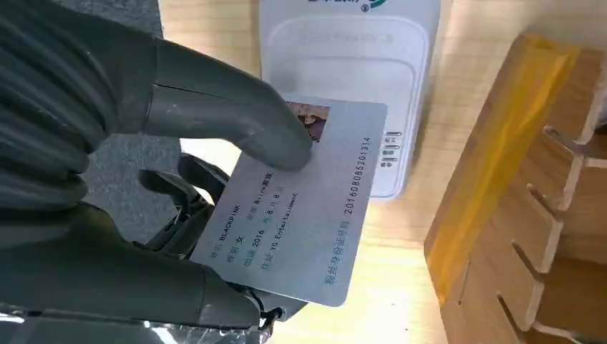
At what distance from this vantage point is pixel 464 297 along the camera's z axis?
0.206 m

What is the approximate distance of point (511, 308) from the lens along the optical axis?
0.154m

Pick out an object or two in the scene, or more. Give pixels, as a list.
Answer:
- card [300, 207]

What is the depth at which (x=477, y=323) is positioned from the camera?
0.181 m
